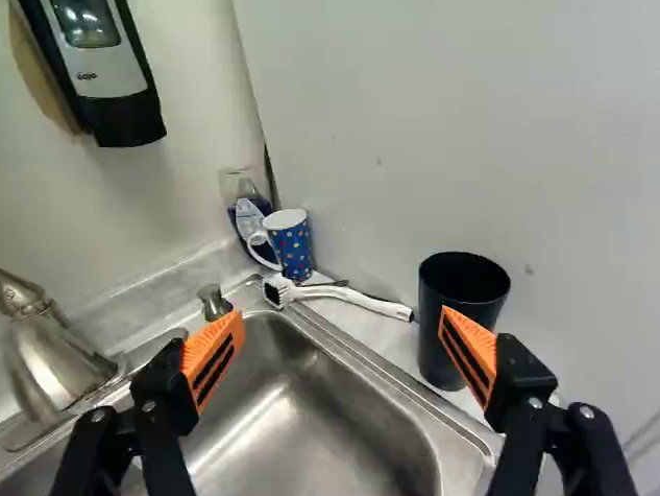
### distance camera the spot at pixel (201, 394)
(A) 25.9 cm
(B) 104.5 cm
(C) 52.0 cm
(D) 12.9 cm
D

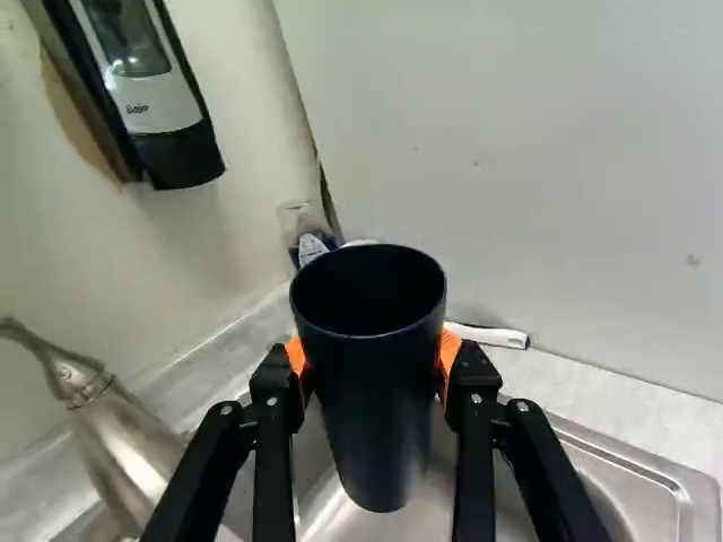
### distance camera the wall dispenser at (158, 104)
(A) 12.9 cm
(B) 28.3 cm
B

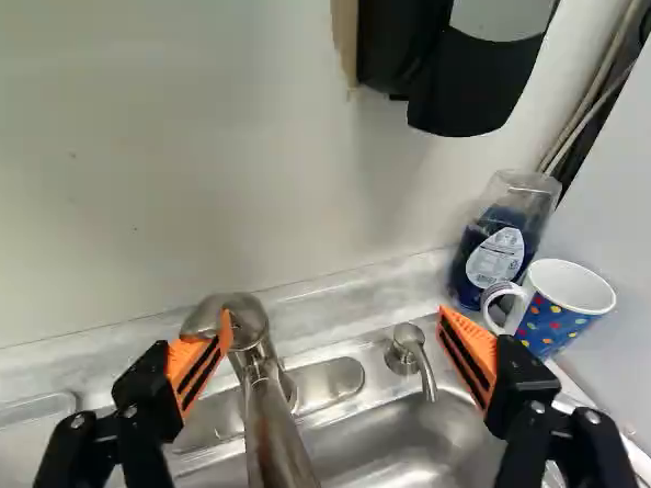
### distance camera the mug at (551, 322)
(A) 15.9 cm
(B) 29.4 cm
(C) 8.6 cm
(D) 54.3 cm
B

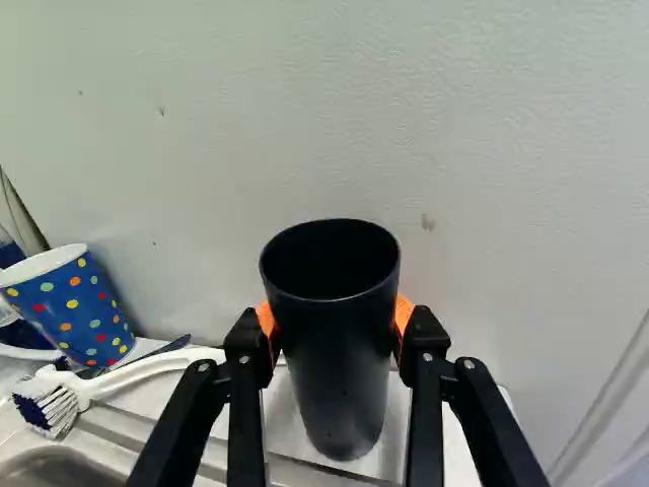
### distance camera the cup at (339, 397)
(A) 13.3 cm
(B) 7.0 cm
A

